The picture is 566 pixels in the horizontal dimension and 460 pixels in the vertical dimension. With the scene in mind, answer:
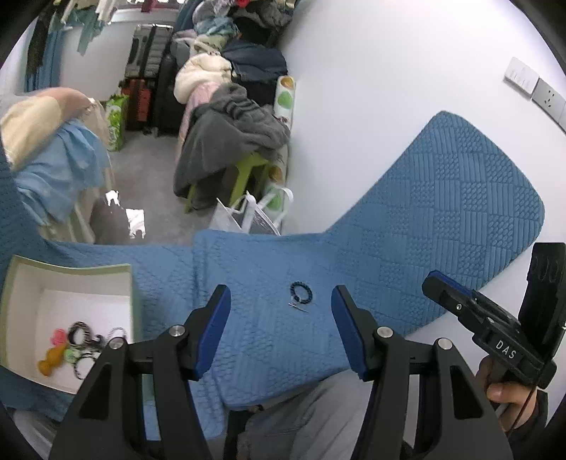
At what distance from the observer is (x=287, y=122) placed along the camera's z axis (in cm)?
94.1

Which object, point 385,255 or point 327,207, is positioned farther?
point 327,207

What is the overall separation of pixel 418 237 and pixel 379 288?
14.8 centimetres

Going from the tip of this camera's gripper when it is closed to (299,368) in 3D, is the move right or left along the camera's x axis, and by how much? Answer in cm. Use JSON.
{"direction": "right", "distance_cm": 3.6}

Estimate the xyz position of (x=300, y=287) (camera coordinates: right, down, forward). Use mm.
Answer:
(45, 122, 482)

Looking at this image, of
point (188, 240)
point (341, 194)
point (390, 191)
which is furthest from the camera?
point (188, 240)

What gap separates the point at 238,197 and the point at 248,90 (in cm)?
54.0

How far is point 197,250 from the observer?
0.420 m

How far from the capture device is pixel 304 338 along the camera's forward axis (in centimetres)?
39.8

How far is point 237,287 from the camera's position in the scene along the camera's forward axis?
41.0 cm

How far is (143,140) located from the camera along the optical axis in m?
1.236

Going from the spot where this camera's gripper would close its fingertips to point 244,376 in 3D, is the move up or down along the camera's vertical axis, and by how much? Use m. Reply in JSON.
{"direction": "down", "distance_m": 0.200}

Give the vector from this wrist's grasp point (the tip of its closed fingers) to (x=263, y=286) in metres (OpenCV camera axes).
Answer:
(-0.035, 0.075, 0.310)

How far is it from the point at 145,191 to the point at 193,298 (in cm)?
90.5

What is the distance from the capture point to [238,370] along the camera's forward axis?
30.3 cm

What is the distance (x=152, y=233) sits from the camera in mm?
857

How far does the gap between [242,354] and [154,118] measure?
1.582 meters

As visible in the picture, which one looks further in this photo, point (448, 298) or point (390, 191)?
point (390, 191)

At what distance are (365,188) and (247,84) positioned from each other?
2.502 ft

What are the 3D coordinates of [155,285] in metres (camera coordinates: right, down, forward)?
(-0.224, 0.093, 0.337)

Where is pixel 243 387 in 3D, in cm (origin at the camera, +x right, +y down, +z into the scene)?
(-6.0, 24.9, 28.4)

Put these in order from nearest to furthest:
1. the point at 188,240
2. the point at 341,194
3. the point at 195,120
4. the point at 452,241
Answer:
the point at 452,241 → the point at 341,194 → the point at 195,120 → the point at 188,240

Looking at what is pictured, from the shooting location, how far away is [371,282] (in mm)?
479

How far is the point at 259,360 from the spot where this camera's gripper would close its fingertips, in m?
0.274

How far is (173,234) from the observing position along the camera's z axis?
90.4 centimetres

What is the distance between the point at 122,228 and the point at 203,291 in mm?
731

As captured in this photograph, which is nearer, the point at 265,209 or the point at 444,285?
the point at 444,285
